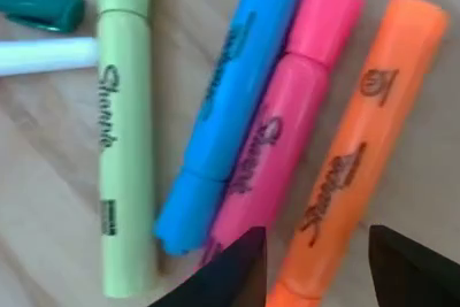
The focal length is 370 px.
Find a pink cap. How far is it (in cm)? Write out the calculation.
Pixel: (330, 7)
Edge pixels: (300, 4), (355, 23)
Apparent size = √((355 - 300)² + (23 - 4)²) = 58 px
Physical size ≈ 1.8 cm
Depth = focal length × physical size / apparent size = 370 × 1.8 / 58 = 11.5 cm
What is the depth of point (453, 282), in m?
0.07
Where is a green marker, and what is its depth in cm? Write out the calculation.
Pixel: (127, 271)
Edge pixels: (100, 130), (151, 129)
Apparent size = √((151 - 100)² + (130 - 129)²) = 51 px
Physical size ≈ 1.6 cm
Depth = focal length × physical size / apparent size = 370 × 1.6 / 51 = 11.6 cm
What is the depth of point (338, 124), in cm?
12.4
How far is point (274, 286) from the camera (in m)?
0.12
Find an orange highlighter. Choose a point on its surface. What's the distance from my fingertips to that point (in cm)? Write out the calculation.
Where the fingertips would meet: at (313, 239), depth ≈ 11.0 cm
Orange highlighter: at (415, 21), depth ≈ 10.6 cm
Forward = object depth - fingertip depth = 10.6 - 11.0 = -0.4 cm
Right of the fingertips ≈ 2.9 cm
Down from the fingertips ≈ -6.3 cm
Straight-line distance = √(forward² + right² + down²) = √((-0.4)² + 2.9² + (-6.3)²) = 6.9 cm
